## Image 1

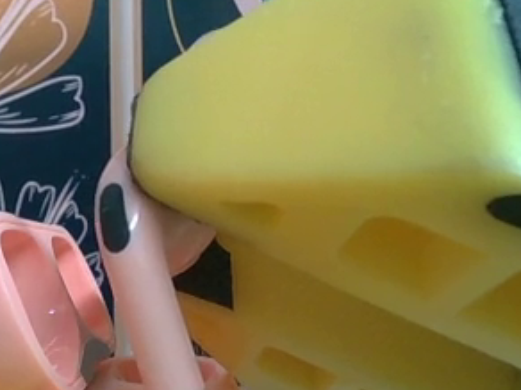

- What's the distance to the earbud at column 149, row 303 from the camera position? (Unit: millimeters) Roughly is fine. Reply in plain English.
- Close to 71 millimetres.
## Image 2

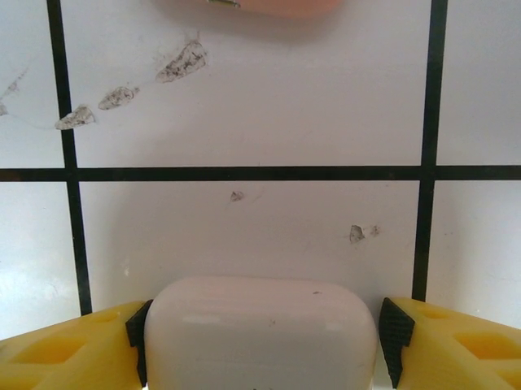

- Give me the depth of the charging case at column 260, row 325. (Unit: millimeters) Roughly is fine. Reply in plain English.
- Roughly 73 millimetres from the viewpoint.
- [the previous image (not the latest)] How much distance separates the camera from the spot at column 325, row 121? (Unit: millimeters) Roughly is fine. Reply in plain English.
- Somewhere near 64 millimetres.
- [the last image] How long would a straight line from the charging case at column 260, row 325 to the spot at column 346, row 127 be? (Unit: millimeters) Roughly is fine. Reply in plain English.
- 54 millimetres or so.
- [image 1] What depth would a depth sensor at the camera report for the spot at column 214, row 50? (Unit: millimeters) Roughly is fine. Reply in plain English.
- The camera is 75 millimetres from the spot at column 214, row 50.
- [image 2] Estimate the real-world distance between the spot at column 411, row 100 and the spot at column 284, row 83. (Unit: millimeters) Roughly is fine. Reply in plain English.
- Just about 33 millimetres.
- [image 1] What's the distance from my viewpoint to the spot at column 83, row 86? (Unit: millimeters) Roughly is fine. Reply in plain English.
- That's 637 millimetres.
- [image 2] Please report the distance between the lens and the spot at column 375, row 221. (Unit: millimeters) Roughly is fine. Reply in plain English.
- 88 millimetres from the camera.
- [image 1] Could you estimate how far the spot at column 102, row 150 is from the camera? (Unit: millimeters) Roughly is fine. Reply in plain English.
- Roughly 657 millimetres from the viewpoint.
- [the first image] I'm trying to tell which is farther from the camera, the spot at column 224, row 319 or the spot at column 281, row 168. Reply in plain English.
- My answer is the spot at column 224, row 319.
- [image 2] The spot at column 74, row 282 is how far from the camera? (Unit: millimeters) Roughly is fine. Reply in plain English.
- The camera is 98 millimetres from the spot at column 74, row 282.
